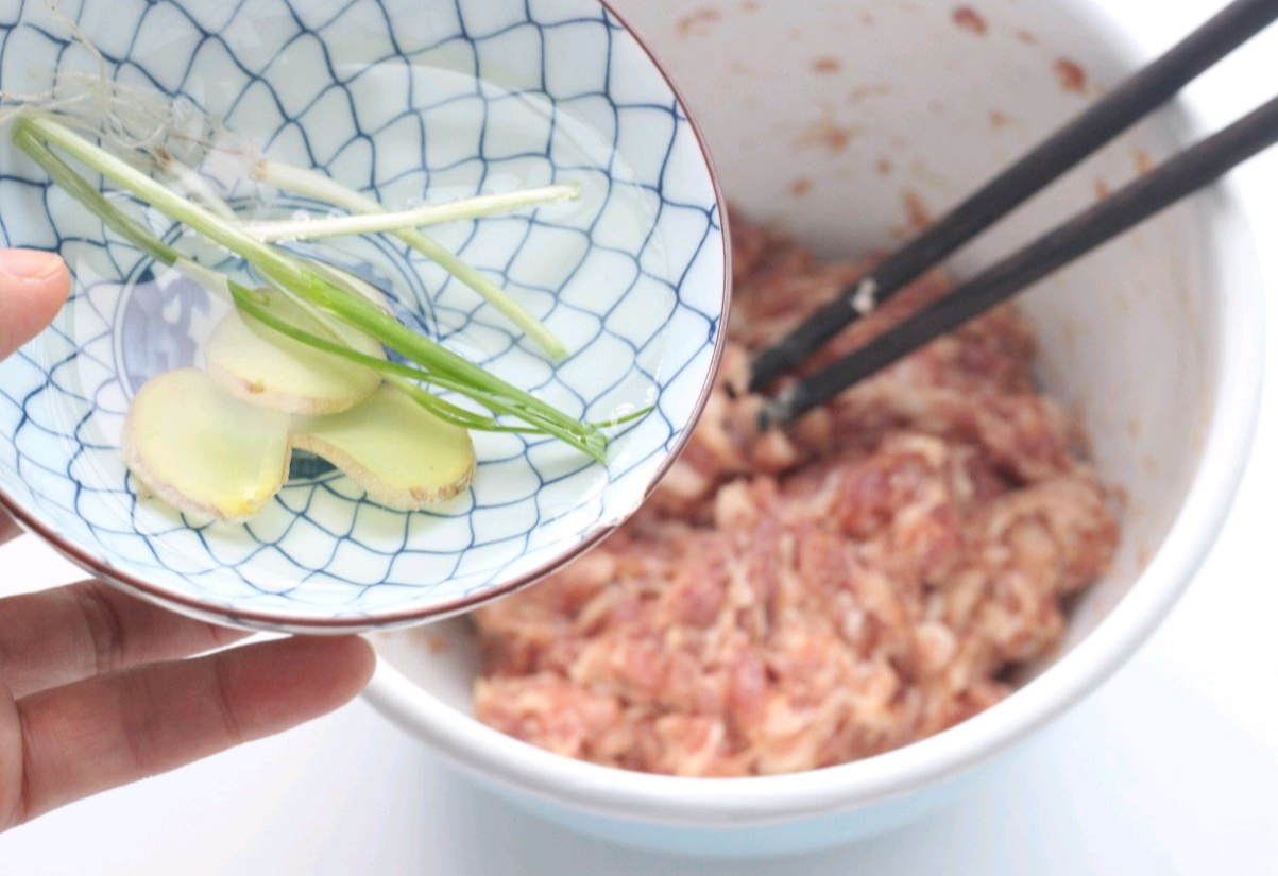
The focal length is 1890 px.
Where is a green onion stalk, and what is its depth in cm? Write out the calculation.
Pixel: (295, 284)
Edges: (14, 131), (602, 458)
Apparent size = sqrt((602 - 14)^2 + (458 - 131)^2) = 673 px
Real size ≈ 10.4 cm
Depth = focal length * real size / apparent size = 1890 * 10.4 / 673 = 29.2 cm
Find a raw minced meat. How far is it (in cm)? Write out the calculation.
Pixel: (816, 556)
Edges: (520, 736), (1061, 409)
Apparent size = sqrt((1061 - 520)^2 + (736 - 409)^2) = 632 px
Real size ≈ 12.7 cm
Depth = focal length * real size / apparent size = 1890 * 12.7 / 632 = 38.0 cm
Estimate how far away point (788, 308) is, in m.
0.43
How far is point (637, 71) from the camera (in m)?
0.31
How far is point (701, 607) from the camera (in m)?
0.37
